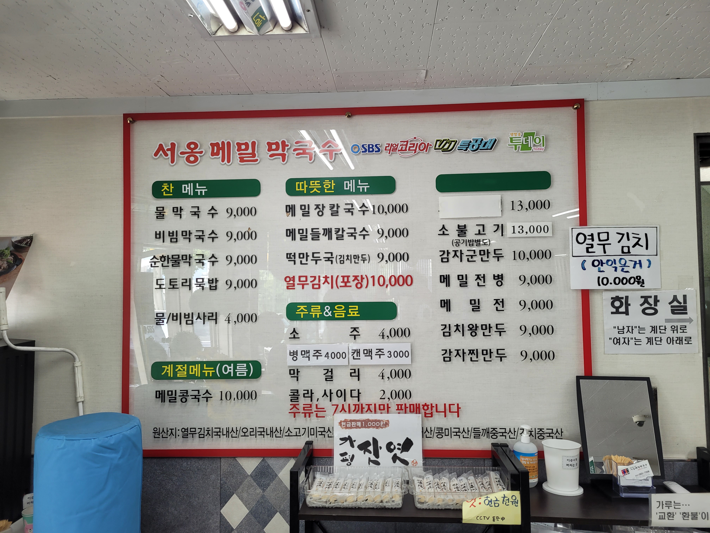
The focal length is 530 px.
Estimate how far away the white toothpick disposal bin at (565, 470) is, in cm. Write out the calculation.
Endpoints: (562, 439), (562, 495)
True size ≈ 18.0 cm
Apparent size = 495 − 439 = 56 px
Distance = focal length × true size ÷ apparent size = 530 × 18.0 ÷ 56 = 170.4 cm
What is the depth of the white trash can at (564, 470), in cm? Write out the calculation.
Endpoints: (562, 439), (562, 495)
True size ≈ 18.1 cm
Apparent size = 495 − 439 = 56 px
Distance = focal length × true size ÷ apparent size = 530 × 18.1 ÷ 56 = 171.3 cm
